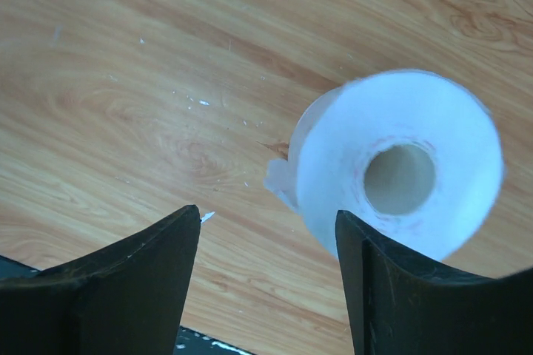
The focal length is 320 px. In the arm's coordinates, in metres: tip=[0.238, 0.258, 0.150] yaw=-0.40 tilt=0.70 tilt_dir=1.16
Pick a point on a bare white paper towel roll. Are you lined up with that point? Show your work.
Bare white paper towel roll: at (394, 121)
Going straight down, the gripper lands at: (272, 168)
Offset right in the image ≈ 0.064 m
Offset up in the image ≈ 0.041 m
Image right, in the arm's axes = (cos(yaw), sin(yaw)) = (cos(-0.40), sin(-0.40)) = (0.921, -0.389)
Image up, in the arm's axes = (-sin(yaw), cos(yaw)) = (0.389, 0.921)
Move = offset right × image right + offset up × image up = 0.064 × (0.921, -0.389) + 0.041 × (0.389, 0.921) = (0.075, 0.013) m
Goal = tip + move = (0.238, 0.258) + (0.075, 0.013) = (0.313, 0.271) m
Distance to move = √(0.075² + 0.013²) = 0.076 m
Lined up (within 0.02 m)? 0.076 ≥ 0.02, so no
